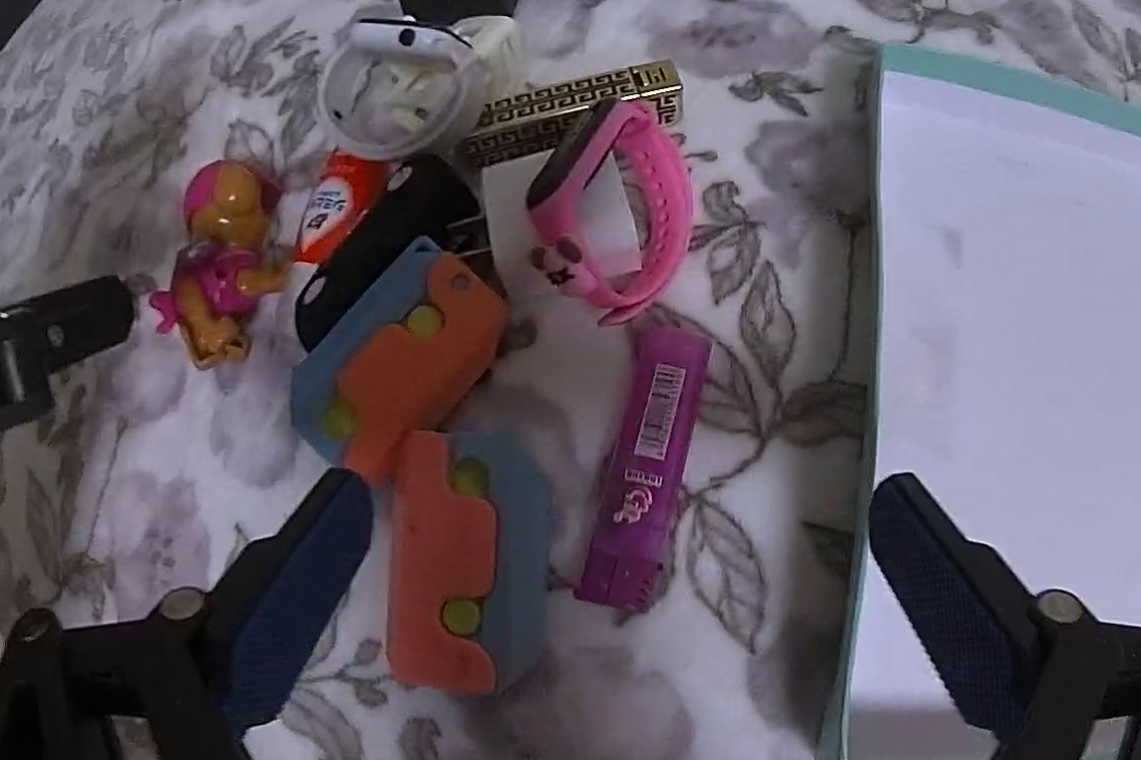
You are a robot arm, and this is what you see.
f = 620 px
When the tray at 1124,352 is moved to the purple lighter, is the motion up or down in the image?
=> down
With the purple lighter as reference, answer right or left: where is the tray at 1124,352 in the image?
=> right
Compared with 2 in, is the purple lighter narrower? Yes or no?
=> yes
